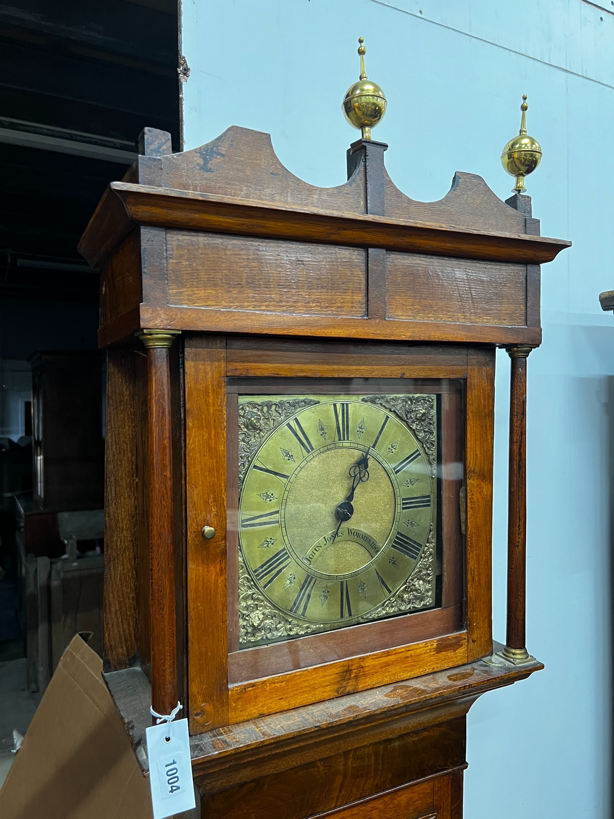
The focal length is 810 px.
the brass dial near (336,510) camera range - 36.5 in
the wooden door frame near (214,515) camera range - 33.1 in
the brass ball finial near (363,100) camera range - 34.8 in
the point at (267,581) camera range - 34.8 in
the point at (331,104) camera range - 48.3 in
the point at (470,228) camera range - 37.4 in
